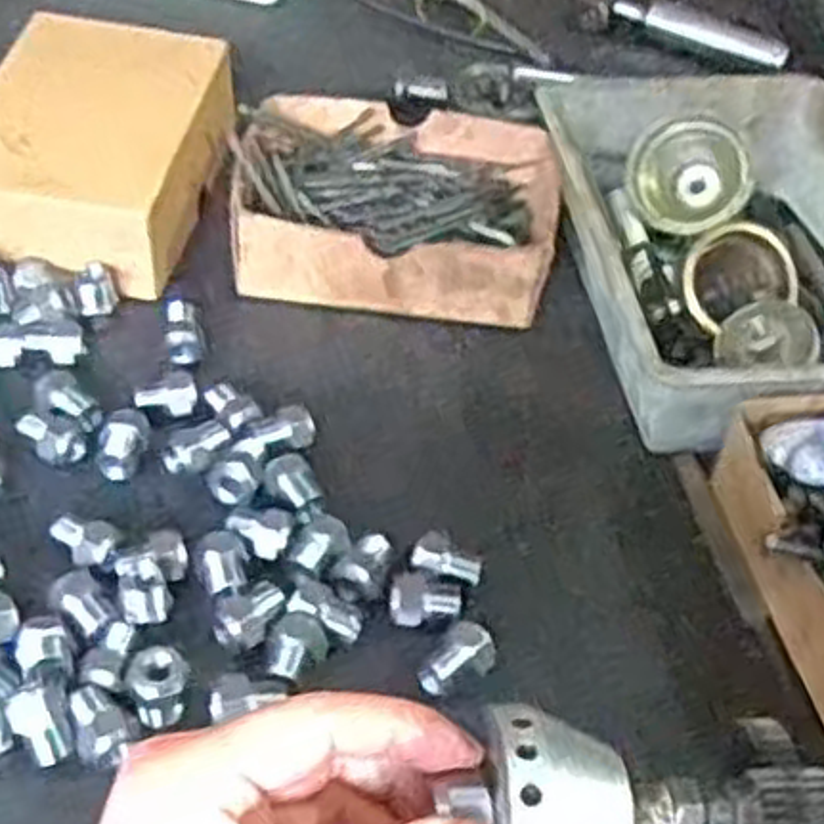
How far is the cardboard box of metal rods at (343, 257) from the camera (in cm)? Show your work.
Edge pixels: (228, 190), (559, 230)
True size ≈ 18.4 cm
Size in the image = √((559 - 228)² + (230 - 190)²) = 333 px
Focal length ≈ 1270 px
Depth = focal length × true size / size in the image = 1270 × 18.4 / 333 = 70.2 cm
